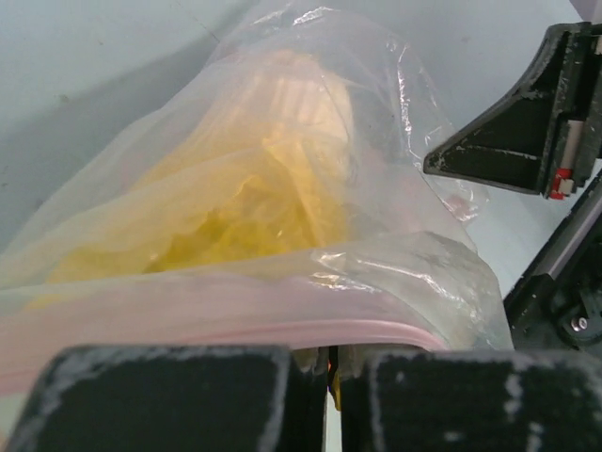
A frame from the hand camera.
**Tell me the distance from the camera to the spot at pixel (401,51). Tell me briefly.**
The depth is 364mm.

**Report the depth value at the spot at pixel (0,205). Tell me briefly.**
About 244mm.

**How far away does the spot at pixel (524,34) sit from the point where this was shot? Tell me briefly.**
Approximately 435mm.

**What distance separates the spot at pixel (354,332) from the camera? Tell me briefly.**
Approximately 85mm.

